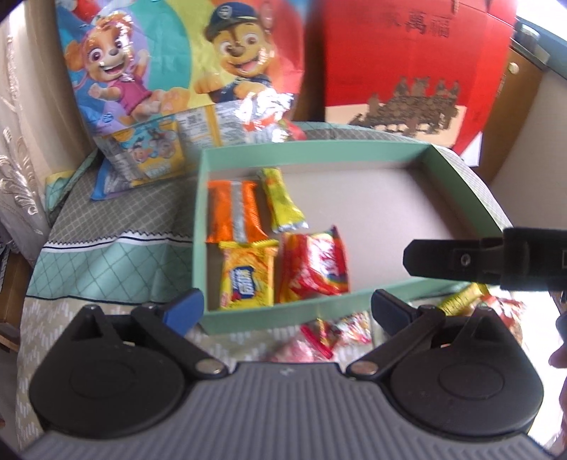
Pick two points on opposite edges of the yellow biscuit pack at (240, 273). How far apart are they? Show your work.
Real size ≈ 5.2 cm
Opposite edges: (222, 274), (273, 273)
Size in pixels = √((273 − 222)² + (274 − 273)²) = 51 px
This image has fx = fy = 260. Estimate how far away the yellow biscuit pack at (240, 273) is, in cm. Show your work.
Distance = focal length × real size ÷ size in pixels = 260 × 5.2 ÷ 51 = 26.5 cm
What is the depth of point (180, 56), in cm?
28.8
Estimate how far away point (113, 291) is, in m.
0.26
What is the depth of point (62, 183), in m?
0.38
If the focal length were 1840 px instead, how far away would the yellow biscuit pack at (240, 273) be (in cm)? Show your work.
Distance = focal length × real size ÷ size in pixels = 1840 × 5.2 ÷ 51 = 187.6 cm
